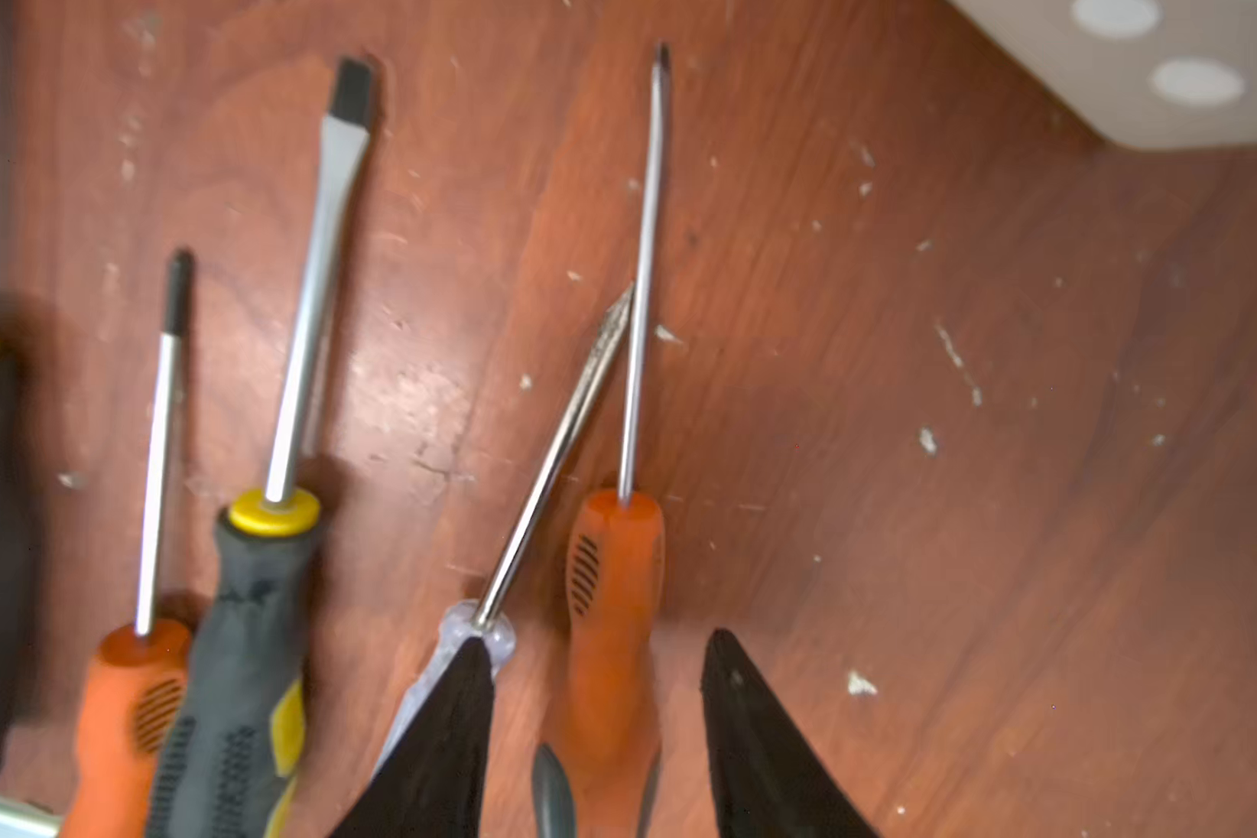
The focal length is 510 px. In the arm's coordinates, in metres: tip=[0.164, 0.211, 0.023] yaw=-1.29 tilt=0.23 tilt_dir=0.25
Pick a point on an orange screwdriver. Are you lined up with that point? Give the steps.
Orange screwdriver: pixel (594, 772)
Going straight down, the gripper lands at: (596, 653)
Gap right in the image ≈ -0.001 m
Gap up in the image ≈ -0.021 m
Image right, in the arm's axes = (cos(yaw), sin(yaw)) = (cos(-1.29), sin(-1.29)) = (0.277, -0.961)
Image up, in the arm's axes = (-sin(yaw), cos(yaw)) = (0.961, 0.277)
Move = gap right * image right + gap up * image up = -0.001 * (0.277, -0.961) + (-0.021) * (0.961, 0.277) = (-0.020, -0.005) m
Goal = tip + move = (0.164, 0.211) + (-0.020, -0.005) = (0.144, 0.206) m
Length of the move = sqrt((-0.020)^2 + (-0.005)^2) = 0.021 m
Lined up (within 0.02 m)? 0.021 >= 0.02, so no
